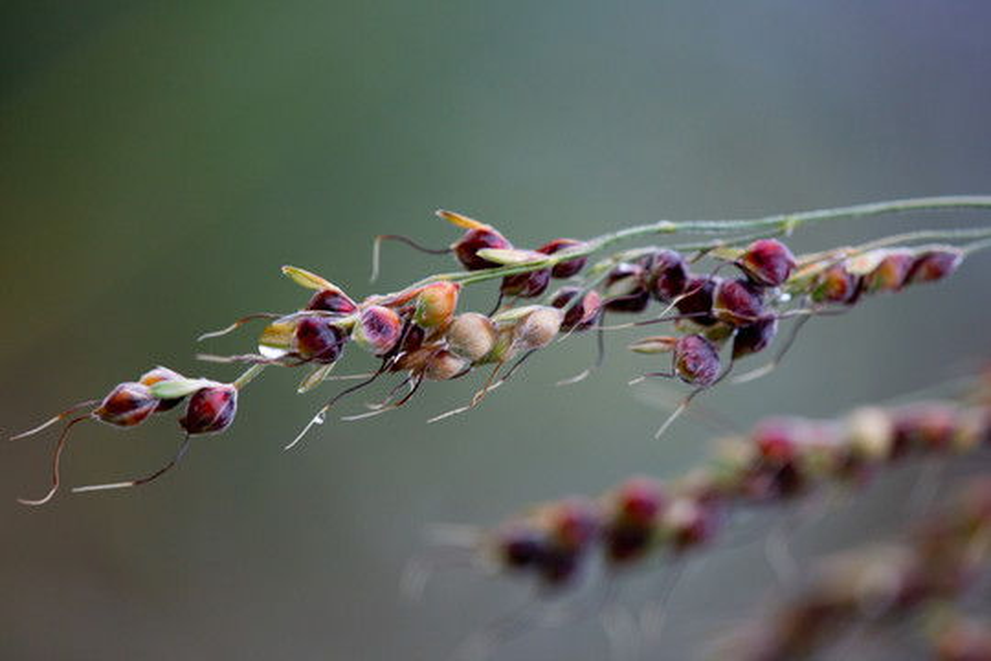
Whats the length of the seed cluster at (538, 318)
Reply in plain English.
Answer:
About 6.7 cm.
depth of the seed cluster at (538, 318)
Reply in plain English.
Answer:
Its depth is about 9.3 cm.
